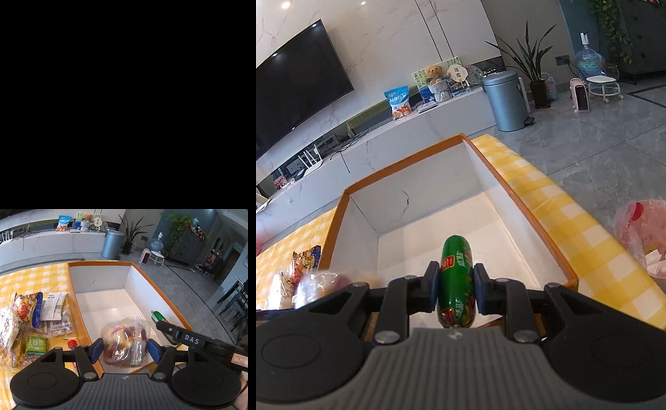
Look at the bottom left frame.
**Question:** Of the orange-rimmed box at pixel 99,262 and point 187,367, is the latter farther from the camera?
**Answer:** no

**Question:** Of point 90,252 and point 58,245, is the latter farther from the camera?
**Answer:** no

**Question:** Of point 122,388 and point 134,277, is the latter farther from the camera?
**Answer:** yes

**Question:** Of point 118,246 and point 93,316, is the latter farther from the camera?
**Answer:** no

**Question:** Estimate the real-world distance between point 58,245 and the orange-rimmed box at pixel 99,262.
**Answer:** 139 centimeters

**Question:** Any idea how far point 122,388 is from point 90,252?
**Answer:** 178 centimeters

**Question:** What's the distance between point 118,246 and point 134,277?
**Answer:** 131 centimeters

